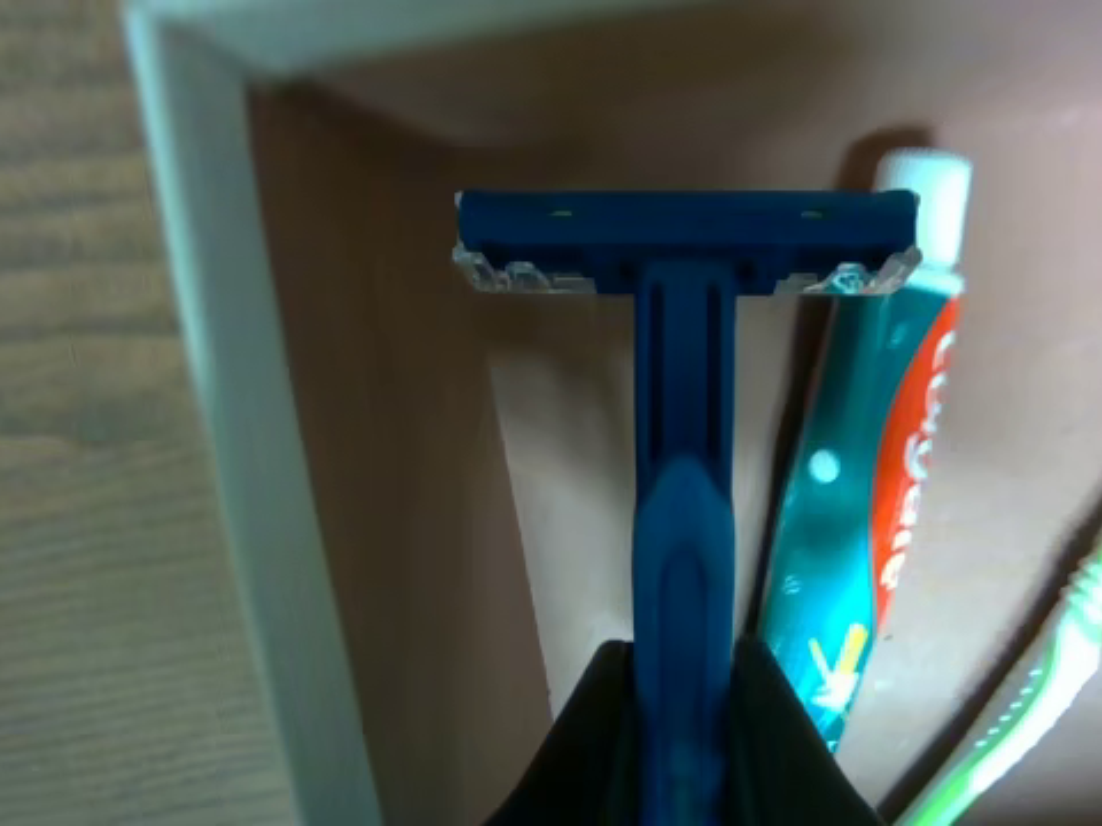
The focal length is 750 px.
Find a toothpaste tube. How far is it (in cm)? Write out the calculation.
Pixel: (864, 455)
Edges: (803, 430), (928, 461)
Apparent size = √((928 − 803)² + (461 − 430)²) = 129 px
Real size ≈ 2.4 cm
Depth = focal length × real size ÷ apparent size = 750 × 2.4 ÷ 129 = 14.0 cm
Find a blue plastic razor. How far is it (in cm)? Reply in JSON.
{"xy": [689, 251], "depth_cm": 8.0}
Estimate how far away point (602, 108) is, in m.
0.138
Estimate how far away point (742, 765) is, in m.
0.066
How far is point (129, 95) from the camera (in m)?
0.141
